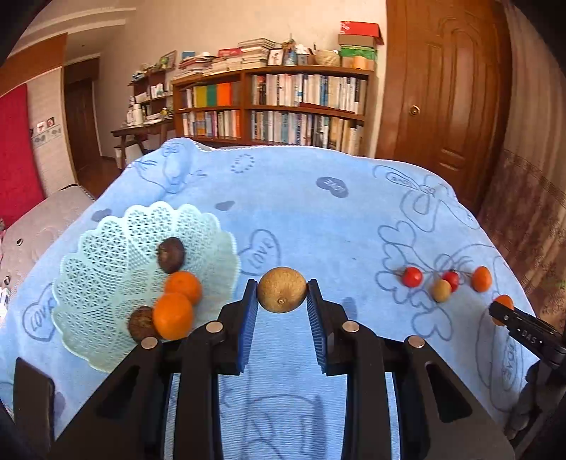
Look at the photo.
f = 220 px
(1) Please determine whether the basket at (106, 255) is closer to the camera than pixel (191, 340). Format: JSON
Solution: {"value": false}
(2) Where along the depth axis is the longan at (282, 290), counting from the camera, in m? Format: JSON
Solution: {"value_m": 0.107}
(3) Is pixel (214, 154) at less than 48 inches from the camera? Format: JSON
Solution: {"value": true}
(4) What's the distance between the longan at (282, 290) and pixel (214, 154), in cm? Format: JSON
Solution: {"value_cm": 48.3}
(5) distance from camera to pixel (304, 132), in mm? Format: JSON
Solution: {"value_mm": 1252}
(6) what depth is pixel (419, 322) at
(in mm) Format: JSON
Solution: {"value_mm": 192}
